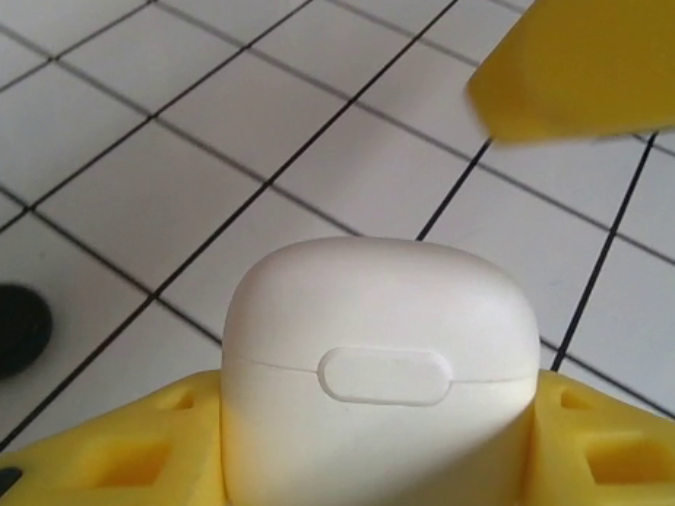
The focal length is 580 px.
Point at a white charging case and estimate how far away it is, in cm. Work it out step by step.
Pixel: (382, 361)
Edge pixels: (221, 391), (534, 391)
Size in the image = 534 - 221 = 313 px
Actual size ≈ 4.2 cm
Depth = focal length · actual size / size in the image = 580 · 4.2 / 313 = 7.8 cm
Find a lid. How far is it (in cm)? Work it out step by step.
Pixel: (317, 297)
Edge pixels: (234, 296), (534, 318)
Size in the image = √((534 - 234)² + (318 - 296)²) = 301 px
Actual size ≈ 4.1 cm
Depth = focal length · actual size / size in the image = 580 · 4.1 / 301 = 7.9 cm
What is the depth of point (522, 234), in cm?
36.3
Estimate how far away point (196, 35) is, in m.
0.457
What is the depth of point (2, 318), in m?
0.279
